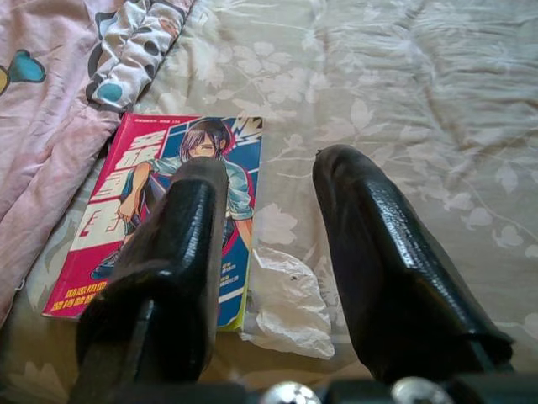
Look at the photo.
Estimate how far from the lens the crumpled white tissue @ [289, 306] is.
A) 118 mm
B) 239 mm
B)

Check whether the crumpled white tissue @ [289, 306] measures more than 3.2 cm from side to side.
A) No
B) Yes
B)

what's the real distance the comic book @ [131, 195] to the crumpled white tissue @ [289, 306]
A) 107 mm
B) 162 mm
B)

